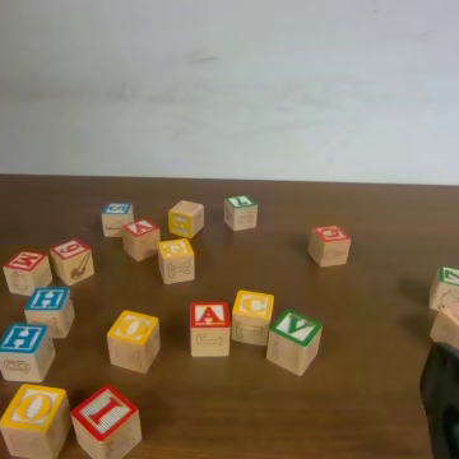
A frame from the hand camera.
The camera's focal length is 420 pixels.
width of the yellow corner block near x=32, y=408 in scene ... 1.2 inches
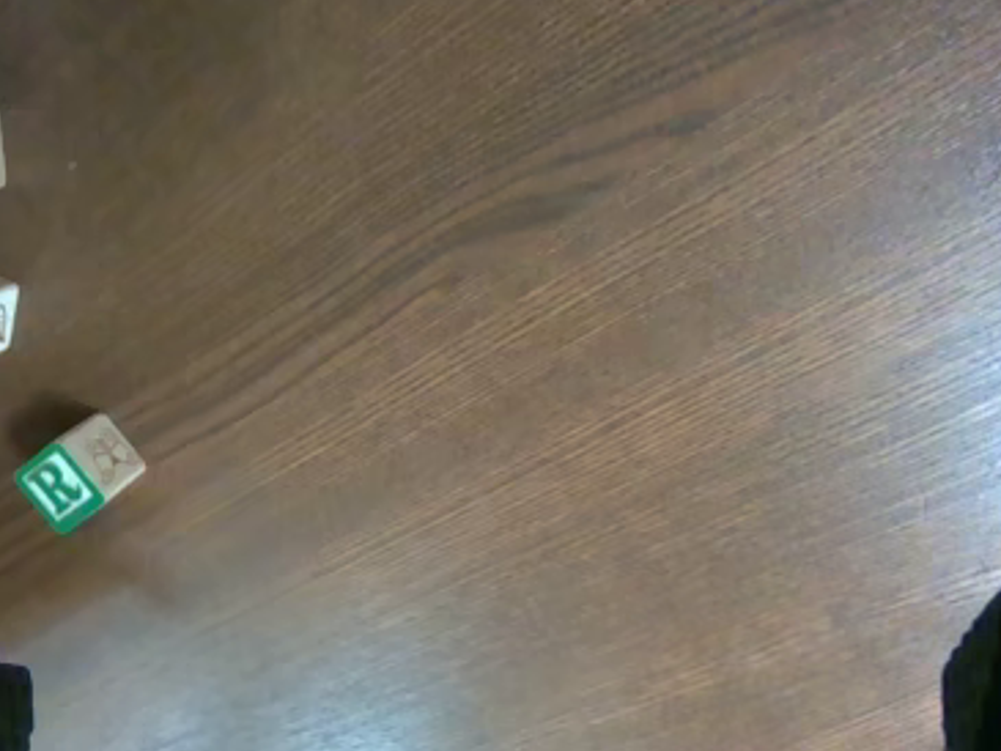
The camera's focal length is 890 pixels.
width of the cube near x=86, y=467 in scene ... 1.2 inches
